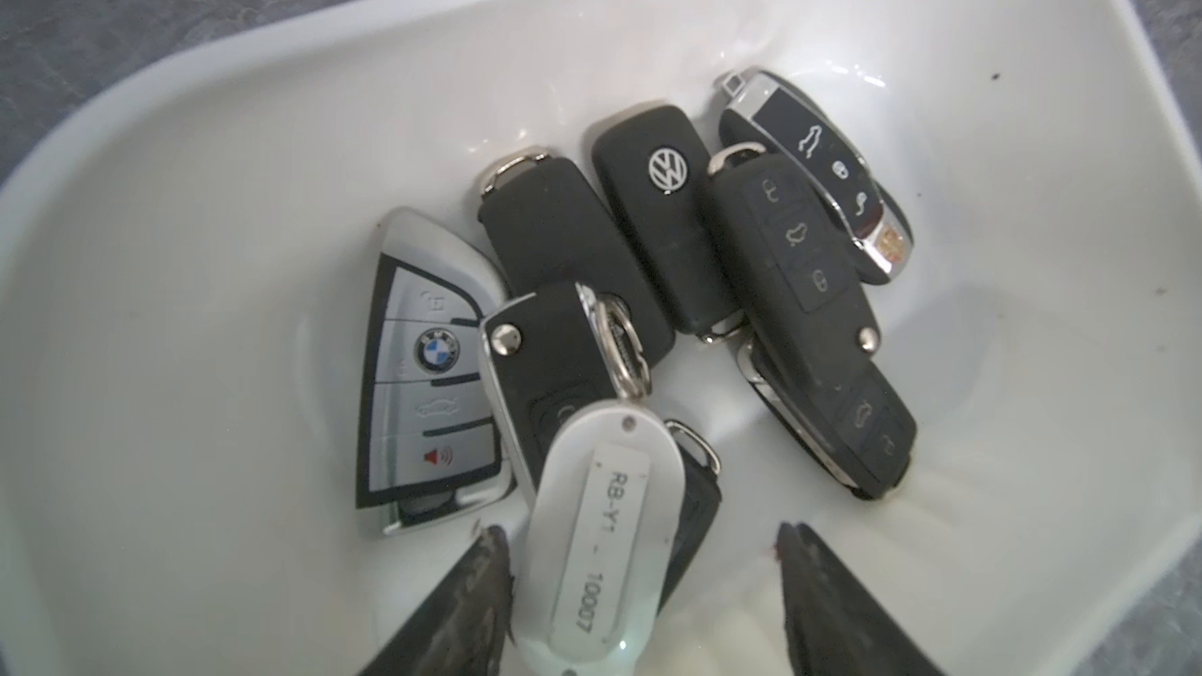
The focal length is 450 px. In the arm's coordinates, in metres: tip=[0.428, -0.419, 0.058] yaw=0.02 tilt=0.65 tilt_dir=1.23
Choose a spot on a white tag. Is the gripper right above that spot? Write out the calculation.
White tag: pixel (583, 623)
Spot straight below the gripper: (643, 545)
Offset right in the image ≈ -0.012 m
Offset up in the image ≈ -0.013 m
Image right, in the arm's axes = (cos(yaw), sin(yaw)) = (cos(0.02), sin(0.02)) = (1.000, 0.020)
Image up, in the arm's axes = (-sin(yaw), cos(yaw)) = (-0.020, 1.000)
Move = offset right × image right + offset up × image up = -0.012 × (1.000, 0.020) + (-0.013) × (-0.020, 1.000) = (-0.012, -0.013) m
New position = tip + move = (0.428, -0.419) + (-0.012, -0.013) = (0.416, -0.432) m
Length of the move = √((-0.012)² + (-0.013)²) = 0.018 m
Lined up (within 0.02 m)? 0.018 < 0.02, so yes
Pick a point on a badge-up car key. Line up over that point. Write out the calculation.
Badge-up car key: pixel (773, 116)
Spot straight below the gripper: (643, 545)
Offset right in the image ≈ 0.049 m
Offset up in the image ≈ 0.107 m
Image right, in the arm's axes = (cos(yaw), sin(yaw)) = (cos(0.02), sin(0.02)) = (1.000, 0.020)
Image up, in the arm's axes = (-sin(yaw), cos(yaw)) = (-0.020, 1.000)
Move = offset right × image right + offset up × image up = 0.049 × (1.000, 0.020) + 0.107 × (-0.020, 1.000) = (0.047, 0.108) m
New position = tip + move = (0.428, -0.419) + (0.047, 0.108) = (0.475, -0.311) m
Length of the move = √(0.047² + 0.108²) = 0.118 m
Lined up before the move (within 0.02 m)? 0.118 ≥ 0.02, so no
